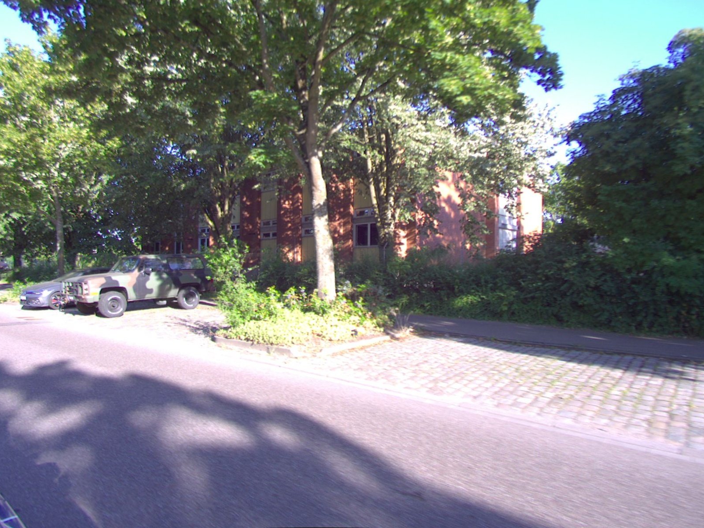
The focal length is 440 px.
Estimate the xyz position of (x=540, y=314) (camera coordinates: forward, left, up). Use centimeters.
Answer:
(1154, -478, -125)

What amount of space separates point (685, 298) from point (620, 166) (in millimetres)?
3037

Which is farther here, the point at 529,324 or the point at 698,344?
the point at 529,324

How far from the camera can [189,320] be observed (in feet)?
41.8

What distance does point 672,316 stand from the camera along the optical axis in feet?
32.6

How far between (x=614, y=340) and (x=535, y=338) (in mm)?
1592

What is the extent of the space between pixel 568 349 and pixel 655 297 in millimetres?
2873

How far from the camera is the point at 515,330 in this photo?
10914 mm

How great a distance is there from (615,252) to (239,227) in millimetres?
31950

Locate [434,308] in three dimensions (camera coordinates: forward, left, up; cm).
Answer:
(1325, -243, -128)

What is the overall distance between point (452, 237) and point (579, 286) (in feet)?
53.9

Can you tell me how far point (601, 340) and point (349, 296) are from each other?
536cm

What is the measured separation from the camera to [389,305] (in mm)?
10365

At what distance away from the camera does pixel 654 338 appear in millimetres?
9804

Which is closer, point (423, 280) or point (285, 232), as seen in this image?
point (423, 280)

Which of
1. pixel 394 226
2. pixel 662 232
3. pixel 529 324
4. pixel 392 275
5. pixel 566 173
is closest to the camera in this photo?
pixel 662 232

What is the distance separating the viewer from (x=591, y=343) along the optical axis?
29.8 feet

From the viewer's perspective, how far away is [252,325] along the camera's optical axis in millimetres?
8651

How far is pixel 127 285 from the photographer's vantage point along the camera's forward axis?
13393 millimetres

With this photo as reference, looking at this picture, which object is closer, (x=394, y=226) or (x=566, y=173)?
(x=566, y=173)

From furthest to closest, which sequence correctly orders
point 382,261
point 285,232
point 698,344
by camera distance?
point 285,232 > point 382,261 > point 698,344

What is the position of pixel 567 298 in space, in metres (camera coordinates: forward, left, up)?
(11.22, -5.28, -0.84)

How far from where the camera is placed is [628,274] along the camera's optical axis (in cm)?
1048
